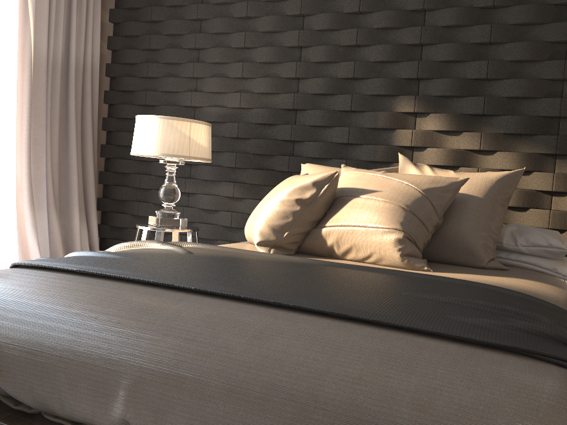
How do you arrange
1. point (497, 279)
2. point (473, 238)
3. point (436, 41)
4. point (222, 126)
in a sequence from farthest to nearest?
point (222, 126) > point (436, 41) > point (473, 238) > point (497, 279)

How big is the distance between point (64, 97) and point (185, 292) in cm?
305

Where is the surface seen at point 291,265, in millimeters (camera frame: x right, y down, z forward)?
(28, 184, 1988)

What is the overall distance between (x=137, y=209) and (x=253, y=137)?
1.08 metres

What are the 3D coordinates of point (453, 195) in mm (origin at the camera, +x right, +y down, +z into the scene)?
(734, -75, 2384)

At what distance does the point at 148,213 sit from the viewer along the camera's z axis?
4221mm

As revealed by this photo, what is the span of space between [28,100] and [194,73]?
104cm

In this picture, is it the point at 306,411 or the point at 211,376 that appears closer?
the point at 306,411

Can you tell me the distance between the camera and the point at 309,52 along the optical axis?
3603 mm

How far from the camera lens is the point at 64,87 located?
4.21 m

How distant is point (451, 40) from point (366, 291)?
6.88ft

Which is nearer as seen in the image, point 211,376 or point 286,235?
point 211,376

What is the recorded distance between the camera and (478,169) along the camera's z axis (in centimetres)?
306

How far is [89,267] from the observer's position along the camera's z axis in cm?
184

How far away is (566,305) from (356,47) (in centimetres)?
212

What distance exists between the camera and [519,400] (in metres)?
1.06

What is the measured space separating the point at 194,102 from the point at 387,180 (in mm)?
2008

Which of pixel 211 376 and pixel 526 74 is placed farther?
pixel 526 74

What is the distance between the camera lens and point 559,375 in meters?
1.13

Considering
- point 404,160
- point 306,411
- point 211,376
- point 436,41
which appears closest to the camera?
point 306,411

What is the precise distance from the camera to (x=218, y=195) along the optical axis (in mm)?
3945

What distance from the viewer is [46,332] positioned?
1545 mm

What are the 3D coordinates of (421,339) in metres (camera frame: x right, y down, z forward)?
(0.32, 0.29, 1.28)
